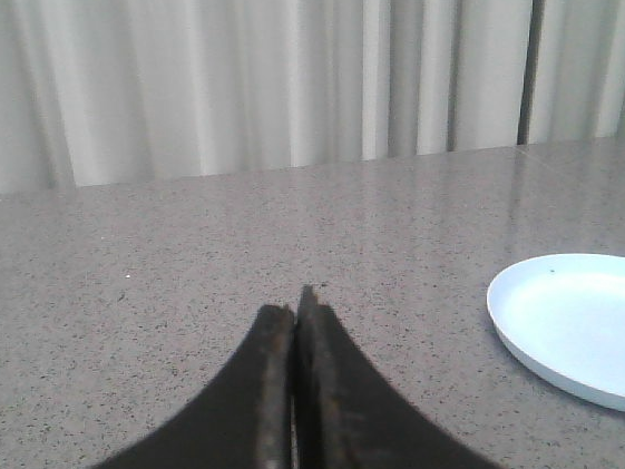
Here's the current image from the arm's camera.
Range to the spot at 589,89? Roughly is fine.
Roughly 859 mm
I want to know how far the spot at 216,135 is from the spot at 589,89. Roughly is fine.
Roughly 579 mm
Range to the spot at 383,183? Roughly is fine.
Roughly 732 mm
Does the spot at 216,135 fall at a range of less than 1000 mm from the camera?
Yes
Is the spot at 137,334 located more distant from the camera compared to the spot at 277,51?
No
